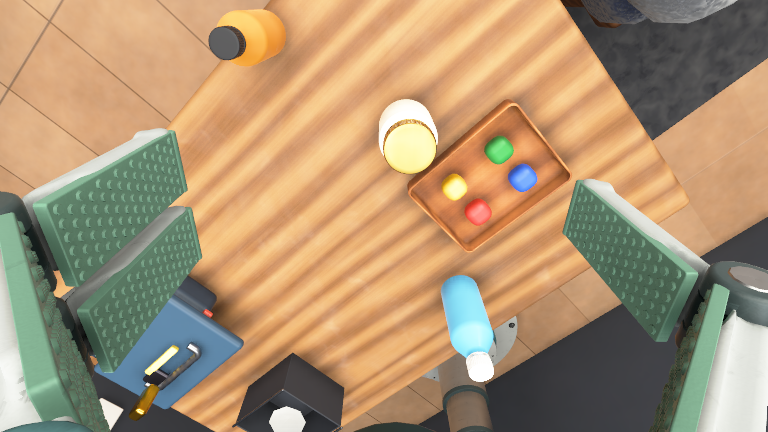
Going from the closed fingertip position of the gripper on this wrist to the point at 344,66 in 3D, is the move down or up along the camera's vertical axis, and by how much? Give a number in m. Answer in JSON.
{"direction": "up", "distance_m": 0.180}

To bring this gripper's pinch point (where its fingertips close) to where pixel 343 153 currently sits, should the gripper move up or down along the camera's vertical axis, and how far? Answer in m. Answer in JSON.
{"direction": "up", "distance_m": 0.080}

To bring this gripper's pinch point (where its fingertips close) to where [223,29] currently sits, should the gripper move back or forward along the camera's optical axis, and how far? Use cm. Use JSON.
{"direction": "forward", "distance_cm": 17.7}

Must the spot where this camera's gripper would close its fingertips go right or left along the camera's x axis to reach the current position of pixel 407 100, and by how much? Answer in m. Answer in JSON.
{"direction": "right", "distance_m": 0.031}

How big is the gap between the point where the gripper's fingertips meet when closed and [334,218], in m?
0.431

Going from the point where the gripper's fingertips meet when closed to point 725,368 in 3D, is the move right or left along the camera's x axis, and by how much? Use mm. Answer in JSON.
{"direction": "right", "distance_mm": 71}

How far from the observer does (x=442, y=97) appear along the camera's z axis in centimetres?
51.9

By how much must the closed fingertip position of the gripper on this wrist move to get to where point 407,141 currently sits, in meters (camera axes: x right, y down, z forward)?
(0.027, -0.076, 0.266)

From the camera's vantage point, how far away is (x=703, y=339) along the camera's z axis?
3.50 inches

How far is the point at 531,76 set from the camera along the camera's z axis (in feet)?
1.666

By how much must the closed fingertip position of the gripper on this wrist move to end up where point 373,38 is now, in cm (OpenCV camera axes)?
(-1.1, -20.8, 31.1)

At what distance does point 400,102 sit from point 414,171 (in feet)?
0.334

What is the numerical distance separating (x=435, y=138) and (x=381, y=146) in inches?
2.51

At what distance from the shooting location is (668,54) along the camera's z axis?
4.051 feet

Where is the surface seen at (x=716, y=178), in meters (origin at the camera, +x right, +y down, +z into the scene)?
(1.187, -0.134, 1.439)

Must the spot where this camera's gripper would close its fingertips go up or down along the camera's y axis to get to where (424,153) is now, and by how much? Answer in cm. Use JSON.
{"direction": "up", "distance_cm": 6.4}

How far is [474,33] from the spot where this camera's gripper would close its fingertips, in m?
0.391

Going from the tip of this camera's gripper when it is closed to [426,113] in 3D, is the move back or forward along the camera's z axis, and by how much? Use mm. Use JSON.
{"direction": "forward", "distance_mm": 304}

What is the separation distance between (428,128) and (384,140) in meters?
0.050

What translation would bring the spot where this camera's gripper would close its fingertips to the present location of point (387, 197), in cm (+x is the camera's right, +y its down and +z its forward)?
(0.6, -2.1, 40.9)
